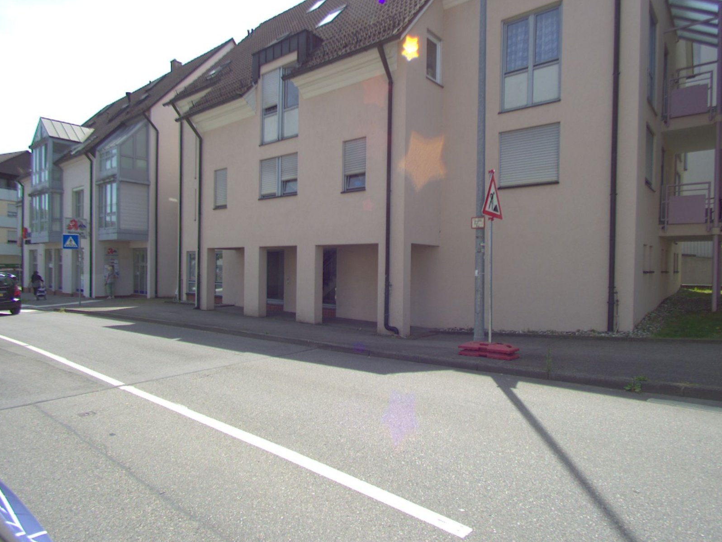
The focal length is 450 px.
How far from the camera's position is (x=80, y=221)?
77.4ft

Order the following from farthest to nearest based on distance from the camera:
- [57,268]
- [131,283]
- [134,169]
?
[57,268] → [131,283] → [134,169]

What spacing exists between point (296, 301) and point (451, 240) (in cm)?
640

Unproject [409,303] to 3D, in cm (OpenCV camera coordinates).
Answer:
(120, 78, 1121)

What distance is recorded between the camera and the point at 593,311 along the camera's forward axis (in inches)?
388

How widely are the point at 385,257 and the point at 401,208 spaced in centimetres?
126

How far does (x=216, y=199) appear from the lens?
16108 millimetres

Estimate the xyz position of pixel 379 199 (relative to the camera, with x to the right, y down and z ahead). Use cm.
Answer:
(47, -176, 1139)

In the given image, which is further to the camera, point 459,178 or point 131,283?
point 131,283

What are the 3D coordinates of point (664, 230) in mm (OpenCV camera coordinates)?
(8012, -1034, 11964)

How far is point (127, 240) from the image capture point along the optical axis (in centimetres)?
2481

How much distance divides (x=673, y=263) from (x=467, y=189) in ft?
28.0

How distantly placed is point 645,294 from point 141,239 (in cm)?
2258

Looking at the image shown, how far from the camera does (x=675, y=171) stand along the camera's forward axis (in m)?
14.3

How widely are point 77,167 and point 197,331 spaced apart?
1987cm

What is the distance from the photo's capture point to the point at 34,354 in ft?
26.5

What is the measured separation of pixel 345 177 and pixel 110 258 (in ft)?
58.0

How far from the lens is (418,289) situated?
12.7 m

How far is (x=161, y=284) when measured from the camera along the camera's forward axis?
78.0 feet

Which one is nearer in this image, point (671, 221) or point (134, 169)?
point (671, 221)

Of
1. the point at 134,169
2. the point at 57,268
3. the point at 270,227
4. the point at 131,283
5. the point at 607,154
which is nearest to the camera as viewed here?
the point at 607,154

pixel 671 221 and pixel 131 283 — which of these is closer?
pixel 671 221

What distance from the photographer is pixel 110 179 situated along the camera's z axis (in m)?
22.4
